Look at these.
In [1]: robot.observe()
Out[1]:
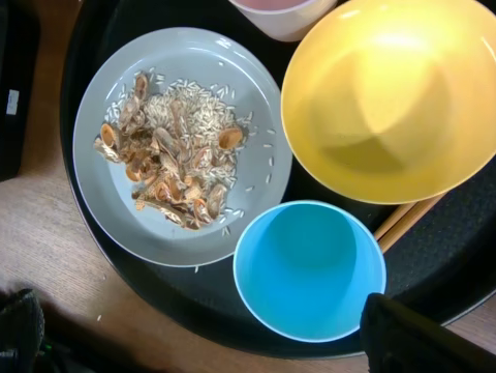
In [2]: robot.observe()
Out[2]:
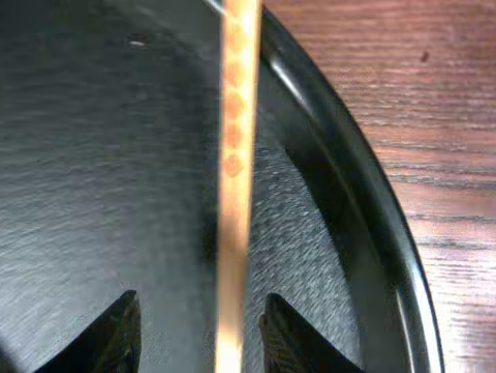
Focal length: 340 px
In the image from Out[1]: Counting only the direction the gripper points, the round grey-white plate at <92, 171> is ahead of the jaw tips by 206 millimetres.
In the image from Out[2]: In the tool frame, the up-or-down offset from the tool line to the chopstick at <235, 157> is 41 millimetres up.
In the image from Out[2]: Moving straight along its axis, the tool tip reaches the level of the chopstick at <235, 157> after 12 millimetres.
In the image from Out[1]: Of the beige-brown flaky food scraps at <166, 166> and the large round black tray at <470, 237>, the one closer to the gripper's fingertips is the beige-brown flaky food scraps.
